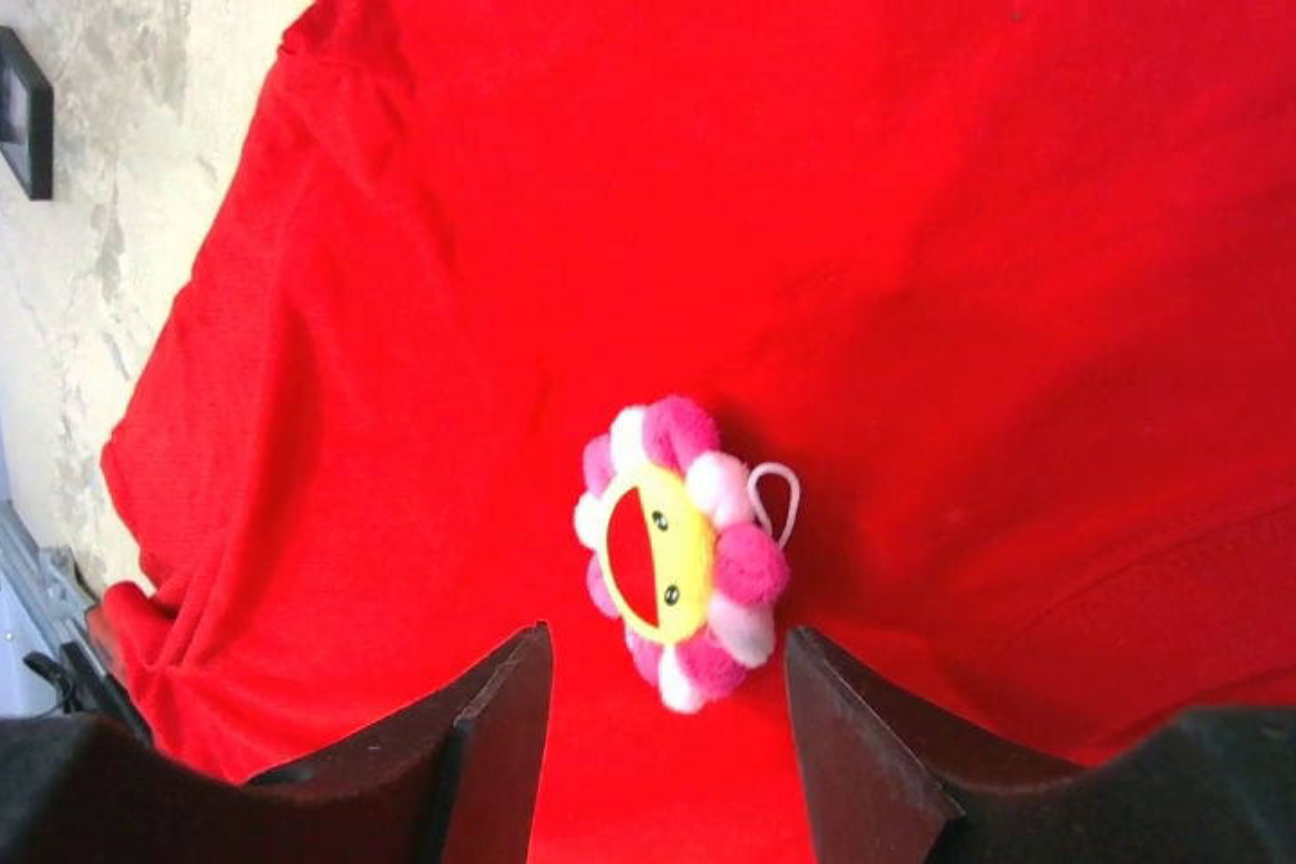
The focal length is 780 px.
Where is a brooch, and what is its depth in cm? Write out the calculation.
Location: (674, 522)
Opposite edges: (663, 700), (698, 407)
Apparent span = √((698 - 663)² + (700 - 407)²) = 295 px
True span ≈ 6.7 cm
Depth = focal length · true span / apparent span = 780 · 6.7 / 295 = 17.7 cm
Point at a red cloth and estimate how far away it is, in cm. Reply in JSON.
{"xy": [1007, 242], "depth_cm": 13.0}
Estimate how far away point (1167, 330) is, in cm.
11.8
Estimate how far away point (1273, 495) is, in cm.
11.2
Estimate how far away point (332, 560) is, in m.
0.297
